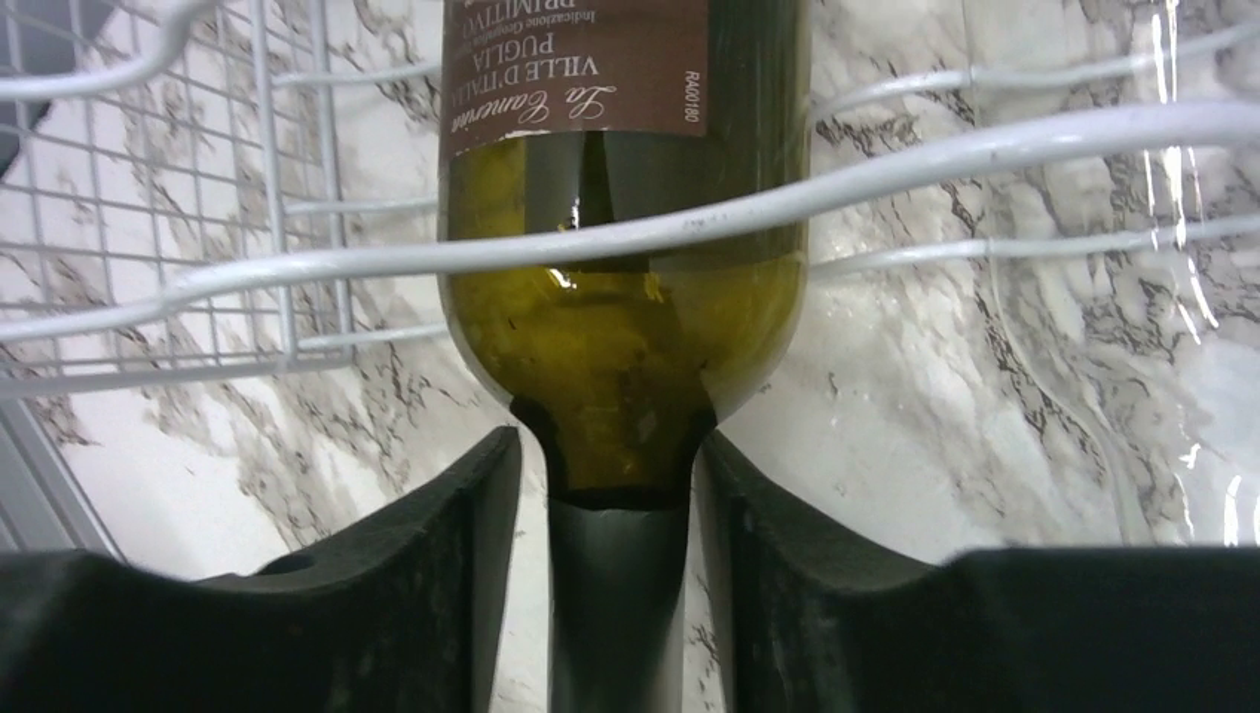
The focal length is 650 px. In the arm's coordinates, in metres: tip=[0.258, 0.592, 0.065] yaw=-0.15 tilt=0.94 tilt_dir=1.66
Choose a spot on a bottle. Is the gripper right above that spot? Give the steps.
Bottle: at (627, 103)
Going straight down, the gripper lands at: (610, 442)
Offset right in the picture ≈ 0.020 m
Offset up in the picture ≈ 0.057 m
Picture right, in the arm's axes = (cos(yaw), sin(yaw)) = (cos(-0.15), sin(-0.15)) = (0.989, -0.149)
Picture up, in the arm's axes = (-sin(yaw), cos(yaw)) = (0.149, 0.989)
Move = offset right · picture right + offset up · picture up = 0.020 · (0.989, -0.149) + 0.057 · (0.149, 0.989) = (0.028, 0.053) m
New position = tip + move = (0.258, 0.592) + (0.028, 0.053) = (0.286, 0.645) m
Length of the move = √(0.028² + 0.053²) = 0.060 m
Lined up (within 0.02 m)? 0.060 ≥ 0.02, so no
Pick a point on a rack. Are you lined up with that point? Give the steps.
Rack: at (238, 311)
Going straight down, the gripper lands at: (610, 442)
Offset right in the picture ≈ -0.155 m
Offset up in the picture ≈ 0.039 m
Picture right, in the arm's axes = (cos(yaw), sin(yaw)) = (cos(-0.15), sin(-0.15)) = (0.989, -0.149)
Picture up, in the arm's axes = (-sin(yaw), cos(yaw)) = (0.149, 0.989)
Move = offset right · picture right + offset up · picture up = -0.155 · (0.989, -0.149) + 0.039 · (0.149, 0.989) = (-0.147, 0.062) m
New position = tip + move = (0.258, 0.592) + (-0.147, 0.062) = (0.111, 0.654) m
Length of the move = √((-0.147)² + 0.062²) = 0.160 m
Lined up (within 0.02 m)? 0.160 ≥ 0.02, so no
